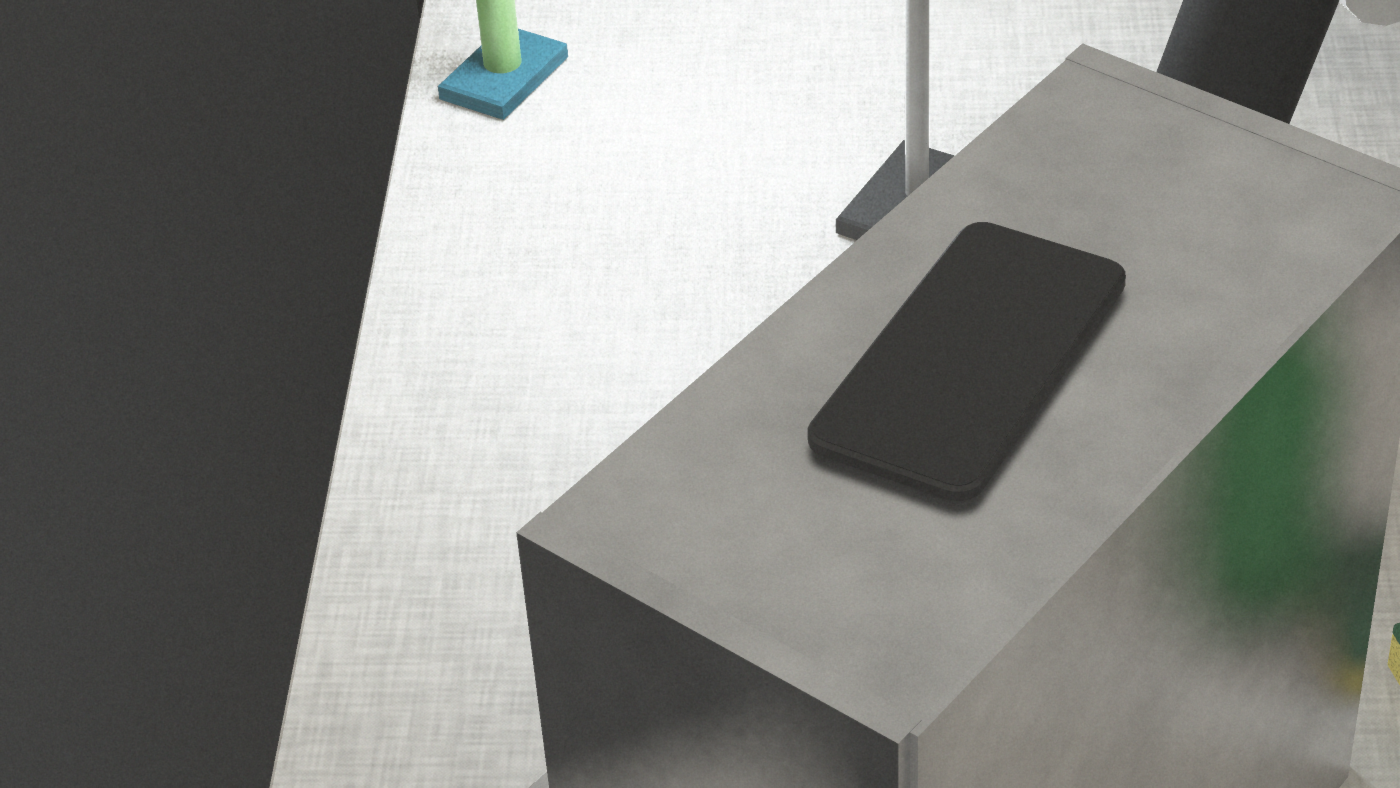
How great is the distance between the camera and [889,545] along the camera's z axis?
1104 millimetres

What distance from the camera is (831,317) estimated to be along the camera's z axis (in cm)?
120.5

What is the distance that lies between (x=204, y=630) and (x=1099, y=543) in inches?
60.70

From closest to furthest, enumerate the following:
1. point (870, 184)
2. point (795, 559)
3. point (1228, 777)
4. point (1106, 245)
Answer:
point (795, 559)
point (1106, 245)
point (1228, 777)
point (870, 184)

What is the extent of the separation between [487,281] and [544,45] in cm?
23.6

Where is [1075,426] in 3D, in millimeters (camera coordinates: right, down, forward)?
(148, 13, 1148)

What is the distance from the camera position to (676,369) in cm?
176.2

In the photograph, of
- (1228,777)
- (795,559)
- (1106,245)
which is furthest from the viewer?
(1228,777)

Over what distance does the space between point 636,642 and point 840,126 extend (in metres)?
0.88

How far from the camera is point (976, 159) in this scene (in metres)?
1.28

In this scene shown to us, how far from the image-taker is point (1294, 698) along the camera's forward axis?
1.37 meters

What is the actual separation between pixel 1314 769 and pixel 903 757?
47.3 cm

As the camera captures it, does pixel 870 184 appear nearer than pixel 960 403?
No

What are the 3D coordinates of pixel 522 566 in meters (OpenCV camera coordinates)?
(-0.069, 0.067, 1.130)

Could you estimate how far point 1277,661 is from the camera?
1328mm

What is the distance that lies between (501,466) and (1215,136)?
56.7cm

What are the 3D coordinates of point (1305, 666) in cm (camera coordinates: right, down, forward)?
(28.5, 12.8, 136.5)

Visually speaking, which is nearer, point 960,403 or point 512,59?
point 960,403

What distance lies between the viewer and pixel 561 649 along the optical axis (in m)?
1.15

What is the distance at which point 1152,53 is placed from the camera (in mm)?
1980

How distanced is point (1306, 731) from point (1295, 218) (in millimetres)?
296

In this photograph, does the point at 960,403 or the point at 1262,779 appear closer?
the point at 960,403

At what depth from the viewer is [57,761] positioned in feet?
7.92
